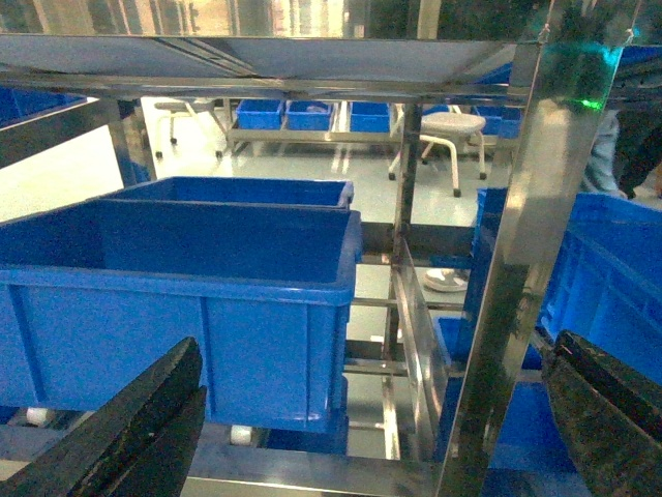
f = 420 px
### Less than 14 centimetres between the lens and the spot at pixel <166, 360>?
Yes

### Which is nearer to the camera, would you say: the spot at pixel <557, 215> or the spot at pixel <391, 237>?
Pretty sure it's the spot at pixel <557, 215>.

### please estimate depth for the spot at pixel <185, 299>
About 38.3 centimetres.

